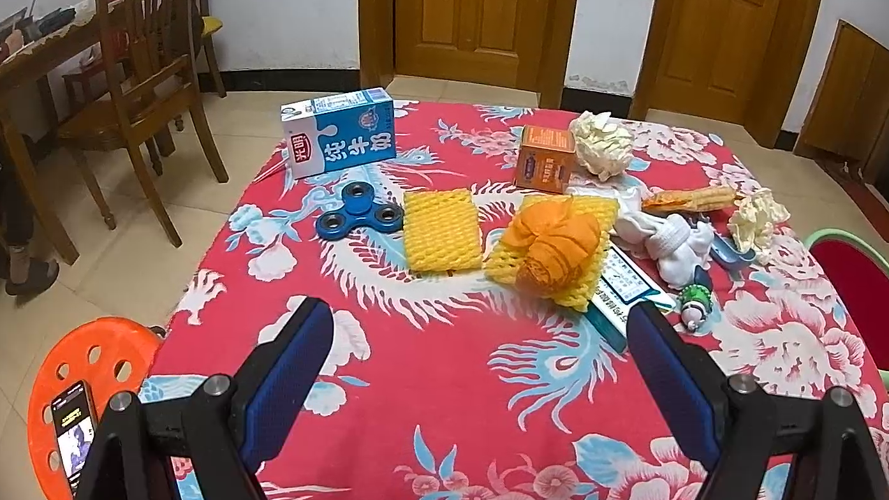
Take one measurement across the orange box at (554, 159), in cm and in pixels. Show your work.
Physical size ≈ 4.9 cm
Opposite edges: (519, 154), (574, 163)
Apparent size = √((574 - 519)² + (163 - 154)²) = 56 px
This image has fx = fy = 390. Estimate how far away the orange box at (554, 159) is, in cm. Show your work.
Distance = focal length × physical size / apparent size = 390 × 4.9 / 56 = 34.1 cm
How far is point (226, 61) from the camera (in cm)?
176.7
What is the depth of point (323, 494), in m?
0.142
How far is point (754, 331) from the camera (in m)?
0.232
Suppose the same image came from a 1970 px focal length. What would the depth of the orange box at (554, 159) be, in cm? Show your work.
Distance = focal length × physical size / apparent size = 1970 × 4.9 / 56 = 172.4 cm
